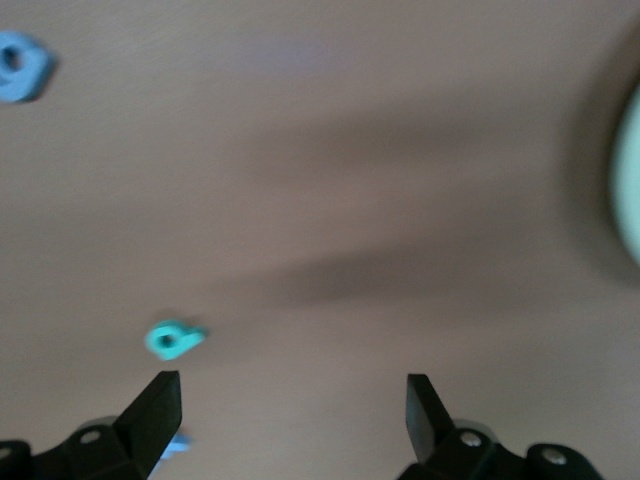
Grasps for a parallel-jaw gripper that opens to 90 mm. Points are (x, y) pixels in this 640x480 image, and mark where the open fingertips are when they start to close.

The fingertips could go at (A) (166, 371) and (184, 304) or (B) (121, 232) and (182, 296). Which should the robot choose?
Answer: A

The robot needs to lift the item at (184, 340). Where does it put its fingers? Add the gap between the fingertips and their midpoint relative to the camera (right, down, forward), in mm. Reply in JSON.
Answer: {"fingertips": [[156, 369], [189, 305]], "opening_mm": 59, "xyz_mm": [-100, 65, 258]}

